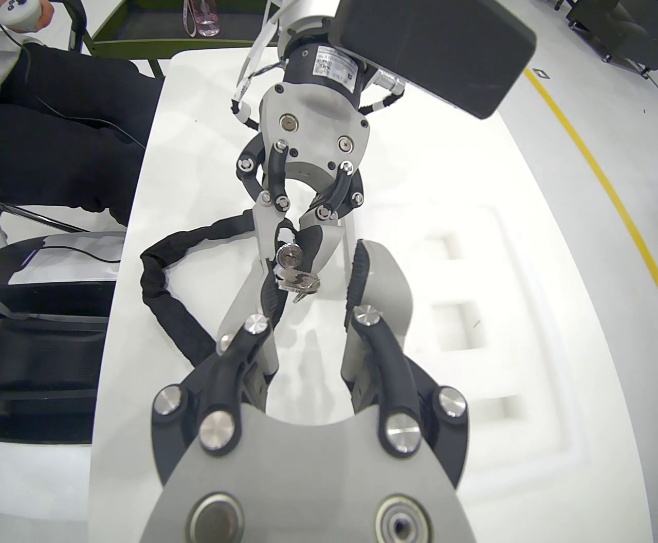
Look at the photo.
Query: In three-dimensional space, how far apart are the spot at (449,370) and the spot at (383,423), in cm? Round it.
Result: About 22cm
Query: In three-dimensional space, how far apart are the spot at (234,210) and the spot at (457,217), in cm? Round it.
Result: About 28cm
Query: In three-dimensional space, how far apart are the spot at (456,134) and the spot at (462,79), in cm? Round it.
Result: About 38cm
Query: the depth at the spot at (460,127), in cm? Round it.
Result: About 40cm
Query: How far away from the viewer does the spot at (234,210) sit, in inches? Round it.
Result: About 13in
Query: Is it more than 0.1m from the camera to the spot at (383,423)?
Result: No
